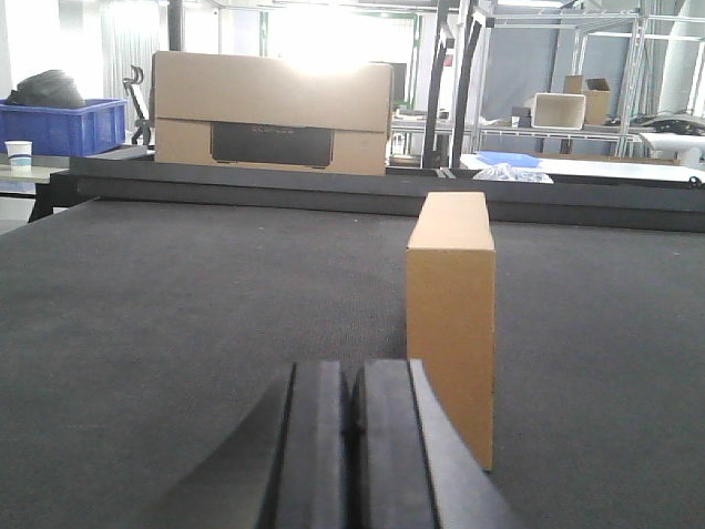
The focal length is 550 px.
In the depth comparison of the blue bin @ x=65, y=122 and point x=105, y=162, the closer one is point x=105, y=162.
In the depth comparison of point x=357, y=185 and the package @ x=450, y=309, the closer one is the package @ x=450, y=309.
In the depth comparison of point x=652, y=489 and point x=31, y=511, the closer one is point x=31, y=511.
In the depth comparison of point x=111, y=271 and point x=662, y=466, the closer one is point x=662, y=466.
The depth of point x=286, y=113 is 1.084 m.
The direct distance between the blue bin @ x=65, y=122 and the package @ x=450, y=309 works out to 1.712 m.
